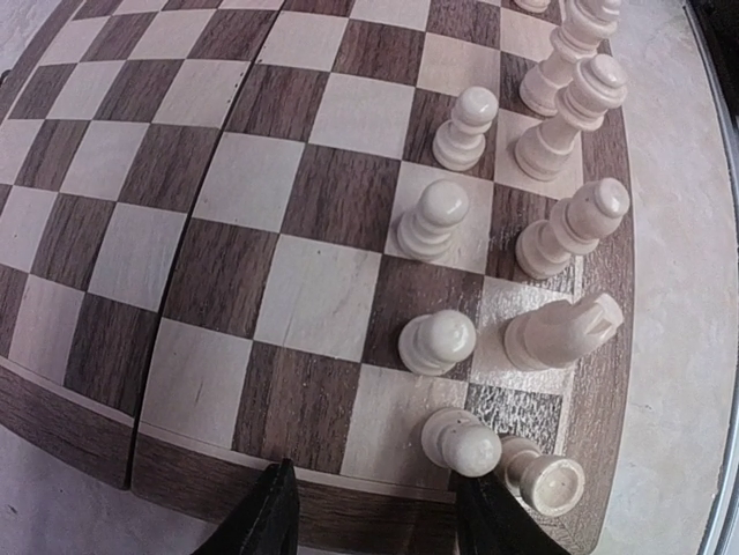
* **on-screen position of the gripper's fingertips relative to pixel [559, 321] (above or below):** Below
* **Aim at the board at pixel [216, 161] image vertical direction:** Up
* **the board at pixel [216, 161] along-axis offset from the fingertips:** 6.0 cm
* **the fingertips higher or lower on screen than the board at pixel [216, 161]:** Lower
